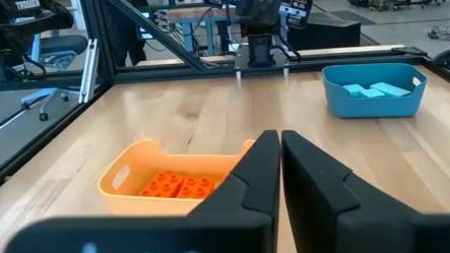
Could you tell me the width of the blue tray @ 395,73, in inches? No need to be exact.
~6 inches
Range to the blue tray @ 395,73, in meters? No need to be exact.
~0.56 meters
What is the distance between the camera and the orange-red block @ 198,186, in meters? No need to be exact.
~0.36 meters
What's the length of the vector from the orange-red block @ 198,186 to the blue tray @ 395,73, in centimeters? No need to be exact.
~39 centimeters
